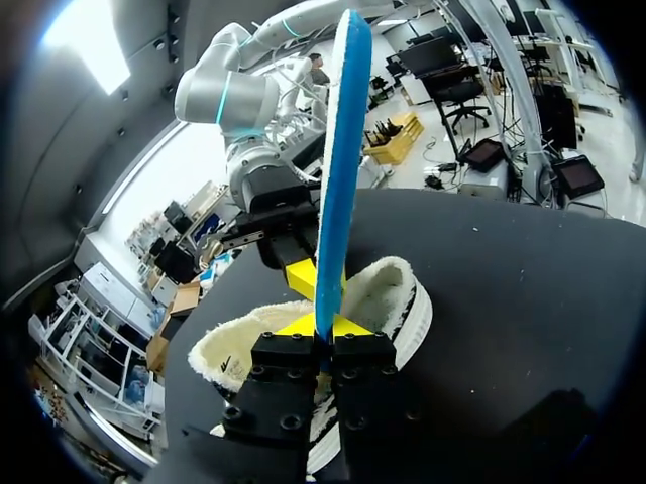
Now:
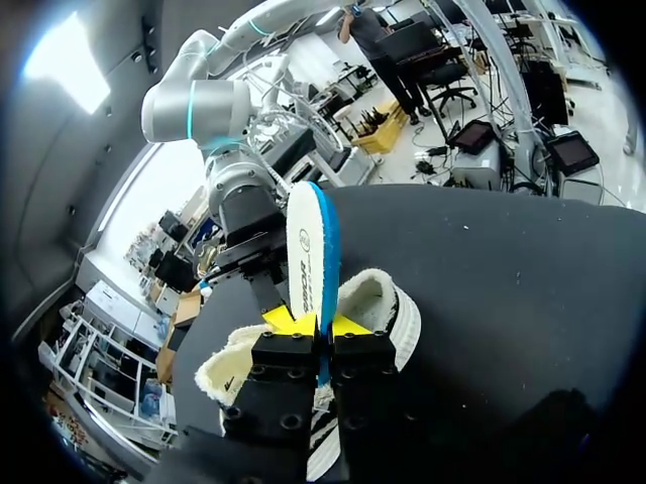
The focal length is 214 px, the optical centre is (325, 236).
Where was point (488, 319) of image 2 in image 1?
[495, 309]
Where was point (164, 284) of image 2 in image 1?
[162, 274]
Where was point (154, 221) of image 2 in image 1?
[159, 210]
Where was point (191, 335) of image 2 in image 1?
[188, 322]
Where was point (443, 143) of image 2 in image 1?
[453, 160]
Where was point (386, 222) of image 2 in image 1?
[401, 221]
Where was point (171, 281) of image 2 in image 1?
[170, 271]
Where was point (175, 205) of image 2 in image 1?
[181, 196]
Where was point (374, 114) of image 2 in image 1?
[388, 125]
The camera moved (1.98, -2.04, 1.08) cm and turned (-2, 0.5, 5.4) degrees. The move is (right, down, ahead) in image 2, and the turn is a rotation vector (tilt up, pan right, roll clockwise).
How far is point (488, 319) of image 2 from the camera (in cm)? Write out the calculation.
Same point in image 1: (495, 309)
Lens distortion: too large to triangulate
Depth by eye ≈ 11.8 cm
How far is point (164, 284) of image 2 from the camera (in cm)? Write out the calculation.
Same point in image 1: (162, 274)
Lens distortion: too large to triangulate
Depth by eye ≈ 293.3 cm
